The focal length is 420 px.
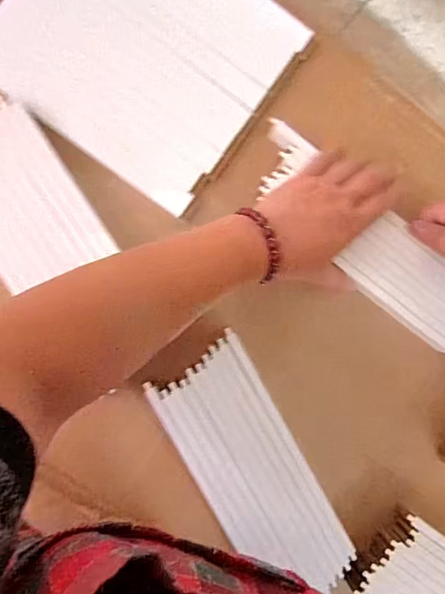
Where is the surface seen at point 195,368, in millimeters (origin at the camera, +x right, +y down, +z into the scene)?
(-23, 63, 374)

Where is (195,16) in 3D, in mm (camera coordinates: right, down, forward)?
(-25, -262, 393)

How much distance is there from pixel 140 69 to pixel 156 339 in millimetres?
256

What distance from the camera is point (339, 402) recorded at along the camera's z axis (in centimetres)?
41.9

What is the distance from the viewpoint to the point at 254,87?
39.7 cm

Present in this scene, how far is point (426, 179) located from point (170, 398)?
0.32 metres

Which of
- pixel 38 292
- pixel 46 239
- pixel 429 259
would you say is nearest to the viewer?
pixel 38 292

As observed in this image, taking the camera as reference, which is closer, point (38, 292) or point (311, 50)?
point (38, 292)

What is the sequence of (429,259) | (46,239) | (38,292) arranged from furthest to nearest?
(429,259), (46,239), (38,292)

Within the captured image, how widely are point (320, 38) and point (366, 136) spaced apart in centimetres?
10.6

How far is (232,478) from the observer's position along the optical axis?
0.38m

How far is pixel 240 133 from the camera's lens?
400 millimetres

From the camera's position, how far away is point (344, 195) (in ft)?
1.16

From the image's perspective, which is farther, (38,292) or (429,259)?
(429,259)

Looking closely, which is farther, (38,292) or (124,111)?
(124,111)

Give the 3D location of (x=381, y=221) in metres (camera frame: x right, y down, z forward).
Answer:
(0.148, -0.070, 0.388)

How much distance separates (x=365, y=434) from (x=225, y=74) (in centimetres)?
37.4

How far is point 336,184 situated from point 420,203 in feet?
0.36

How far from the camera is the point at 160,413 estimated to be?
1.218 feet

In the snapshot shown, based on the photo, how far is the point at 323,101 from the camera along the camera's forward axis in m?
0.41

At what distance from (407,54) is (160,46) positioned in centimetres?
24.8

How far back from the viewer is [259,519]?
38.1 centimetres

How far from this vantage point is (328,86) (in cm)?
41.2
